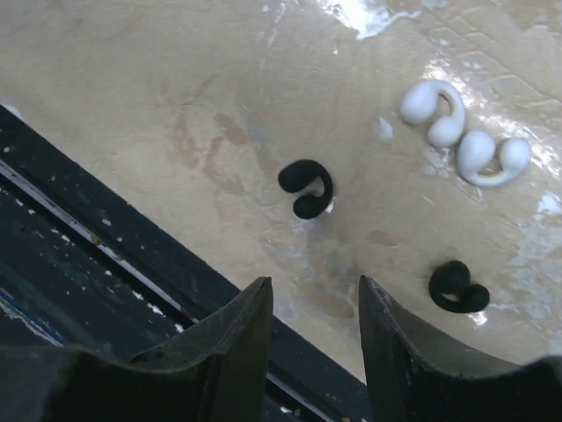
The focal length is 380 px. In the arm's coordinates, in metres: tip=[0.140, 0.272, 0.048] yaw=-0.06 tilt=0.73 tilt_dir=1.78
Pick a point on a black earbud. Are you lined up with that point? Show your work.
Black earbud: pixel (296, 175)
Going straight down, the gripper lands at: (334, 261)
Gap right in the picture: about -0.015 m
Gap up in the picture: about 0.041 m
Picture right, in the arm's axes = (cos(yaw), sin(yaw)) = (cos(-0.06), sin(-0.06)) = (0.998, -0.060)
Picture up, in the arm's axes = (-sin(yaw), cos(yaw)) = (0.060, 0.998)
Move = gap right * picture right + gap up * picture up = -0.015 * (0.998, -0.060) + 0.041 * (0.060, 0.998) = (-0.013, 0.042) m
New position = tip + move = (0.140, 0.272) + (-0.013, 0.042) = (0.127, 0.314) m
Length of the move = sqrt((-0.013)^2 + 0.042^2) = 0.044 m
Lined up (within 0.02 m)? 0.044 >= 0.02, so no
